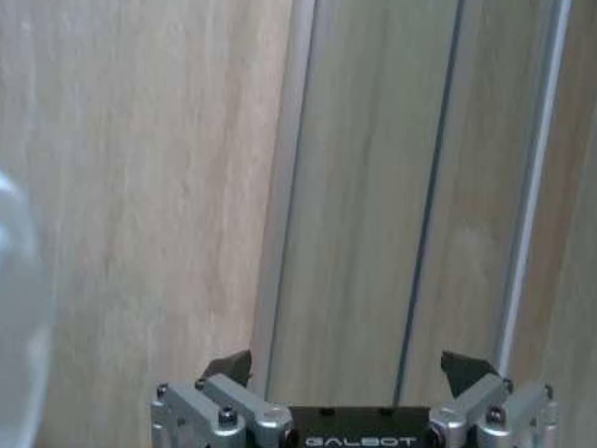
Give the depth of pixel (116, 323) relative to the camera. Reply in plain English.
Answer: The camera is 26.7 inches from pixel (116, 323).
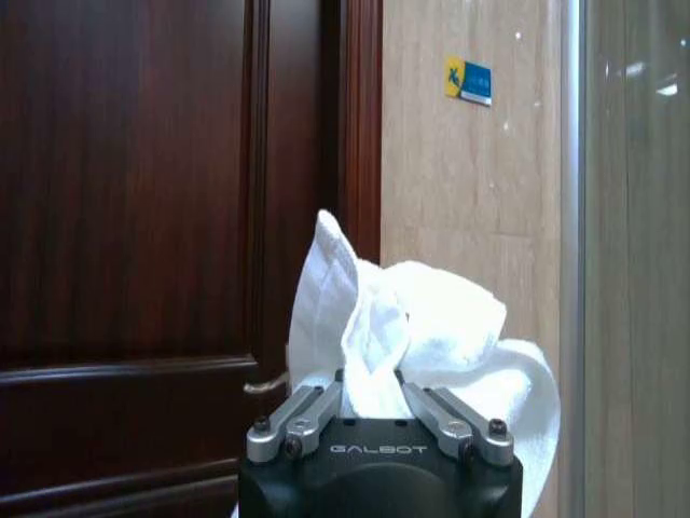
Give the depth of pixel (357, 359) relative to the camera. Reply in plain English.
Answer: The camera is 7.0 inches from pixel (357, 359).
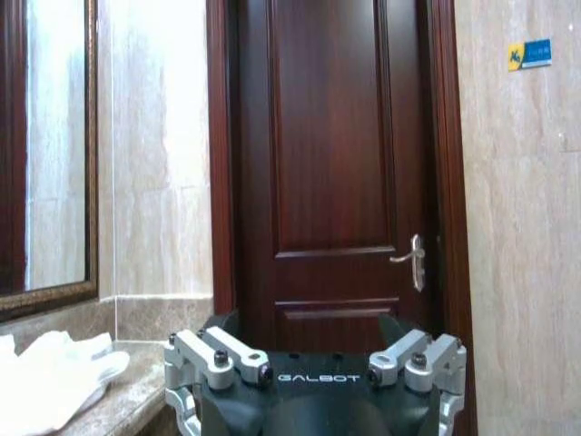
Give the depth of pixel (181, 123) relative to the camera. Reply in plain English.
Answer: The camera is 42.5 inches from pixel (181, 123).
